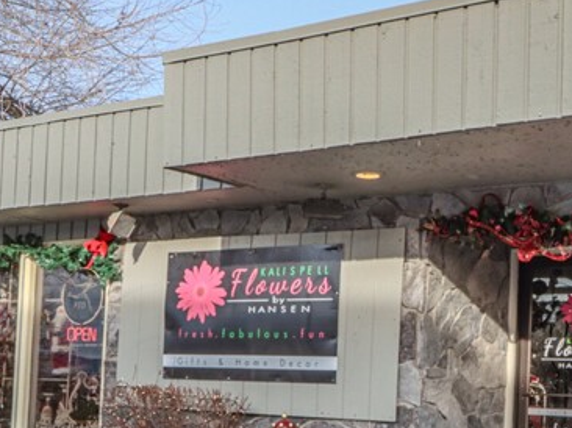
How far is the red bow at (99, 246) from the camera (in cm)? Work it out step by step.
Opposite edges: (86, 261), (115, 238)
Real size ≈ 30.1 cm
Apparent size = sqrt((115 - 86)^2 + (261 - 238)^2) = 37 px
Focal length ≈ 1000 px
Depth = focal length * real size / apparent size = 1000 * 30.1 / 37 = 813.5 cm
